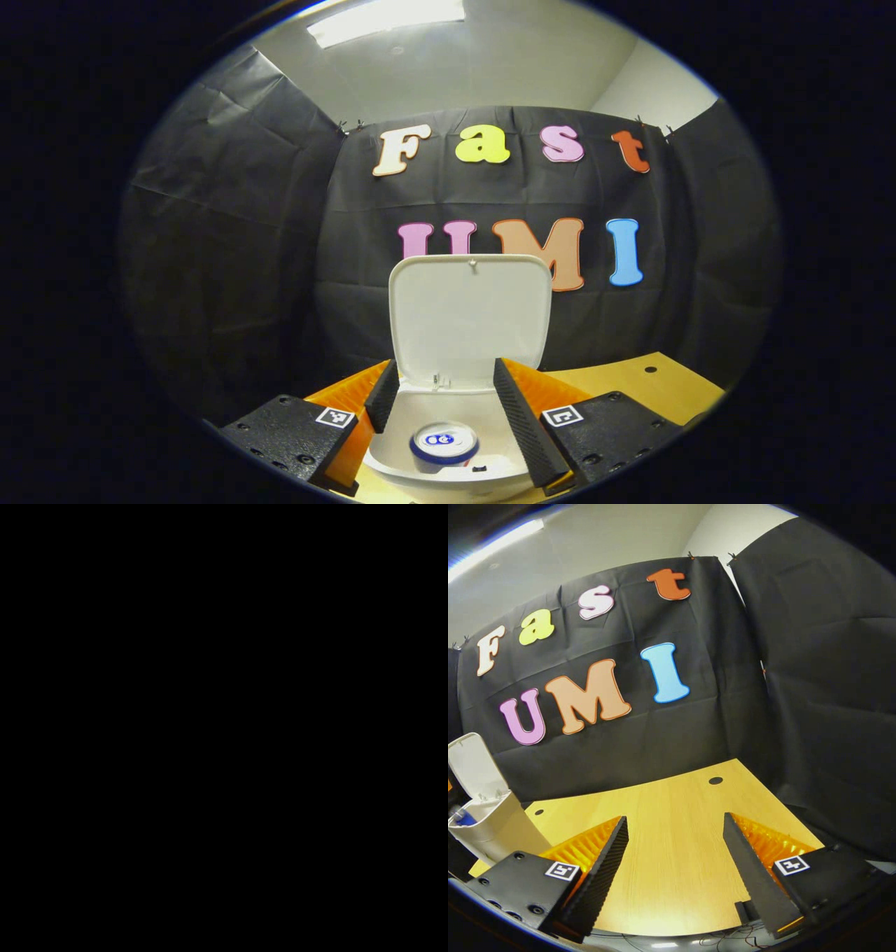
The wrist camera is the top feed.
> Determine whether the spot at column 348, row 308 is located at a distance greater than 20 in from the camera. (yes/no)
yes
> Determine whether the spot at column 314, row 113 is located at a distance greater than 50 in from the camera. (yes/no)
no
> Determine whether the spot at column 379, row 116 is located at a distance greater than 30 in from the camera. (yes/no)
yes
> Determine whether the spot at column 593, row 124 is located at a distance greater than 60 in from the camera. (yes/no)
no
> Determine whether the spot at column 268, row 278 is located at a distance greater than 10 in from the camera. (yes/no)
yes
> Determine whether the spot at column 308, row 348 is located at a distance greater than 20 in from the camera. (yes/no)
yes
